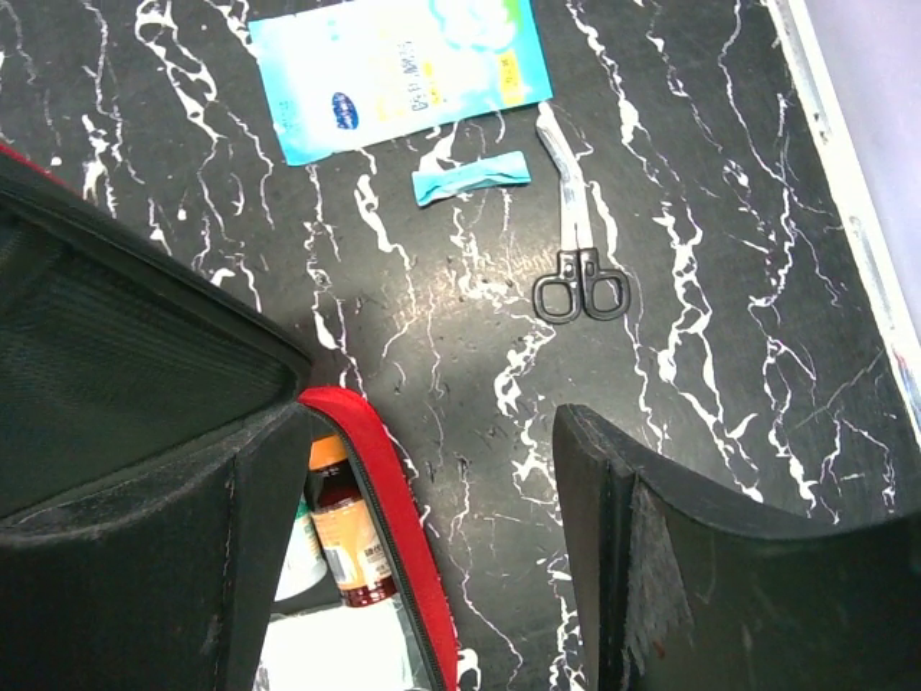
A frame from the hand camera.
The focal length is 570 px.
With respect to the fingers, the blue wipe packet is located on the left.
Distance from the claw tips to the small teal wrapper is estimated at 247 mm.
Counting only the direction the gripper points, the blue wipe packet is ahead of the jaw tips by 277 mm.
